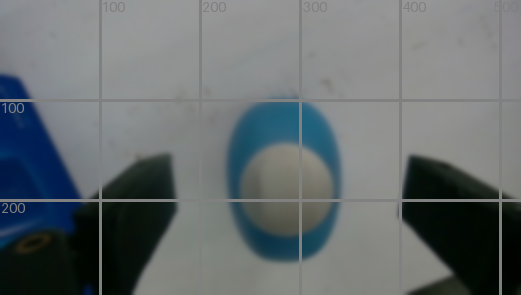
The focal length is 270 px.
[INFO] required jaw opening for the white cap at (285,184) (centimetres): 3.1
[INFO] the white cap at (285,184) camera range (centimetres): 8.6
